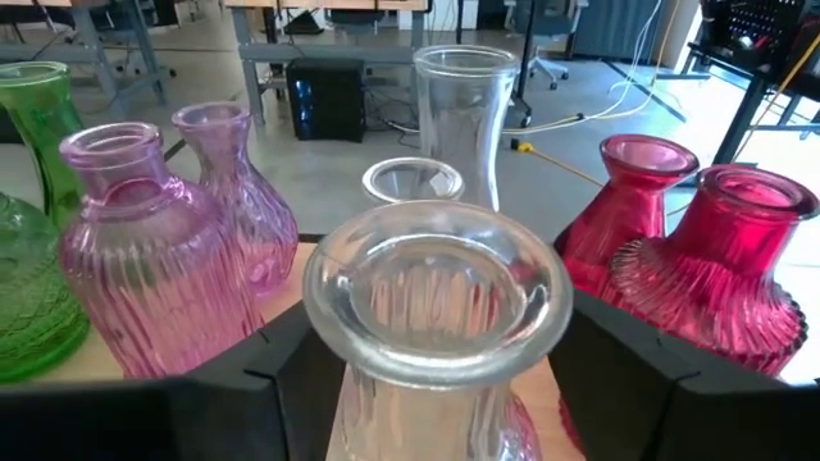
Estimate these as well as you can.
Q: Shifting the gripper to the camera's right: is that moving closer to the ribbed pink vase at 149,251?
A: no
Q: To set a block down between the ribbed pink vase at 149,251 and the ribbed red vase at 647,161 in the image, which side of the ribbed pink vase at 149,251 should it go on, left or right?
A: right
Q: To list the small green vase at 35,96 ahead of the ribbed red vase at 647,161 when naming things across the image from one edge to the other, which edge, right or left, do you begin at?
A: left
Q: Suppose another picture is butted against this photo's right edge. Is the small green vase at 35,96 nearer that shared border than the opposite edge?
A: no
